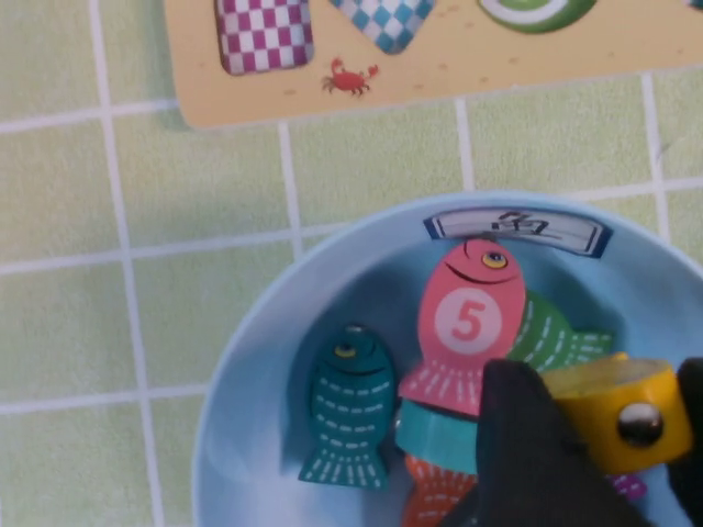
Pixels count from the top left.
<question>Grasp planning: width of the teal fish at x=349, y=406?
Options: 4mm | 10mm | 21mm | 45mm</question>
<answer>21mm</answer>
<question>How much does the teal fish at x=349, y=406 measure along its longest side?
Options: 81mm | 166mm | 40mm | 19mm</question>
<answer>40mm</answer>
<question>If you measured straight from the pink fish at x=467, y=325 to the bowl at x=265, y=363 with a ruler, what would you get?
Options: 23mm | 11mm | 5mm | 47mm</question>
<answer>47mm</answer>
